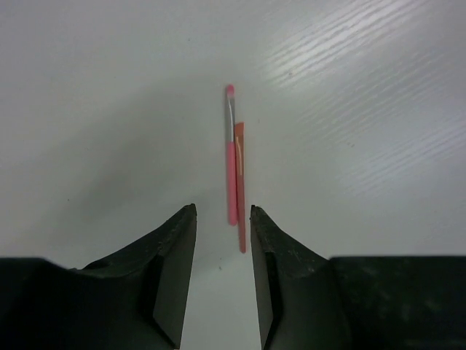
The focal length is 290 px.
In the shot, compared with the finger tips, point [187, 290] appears lower.
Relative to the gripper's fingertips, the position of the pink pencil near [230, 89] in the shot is higher.
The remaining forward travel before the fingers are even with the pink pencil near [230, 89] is 90 mm.
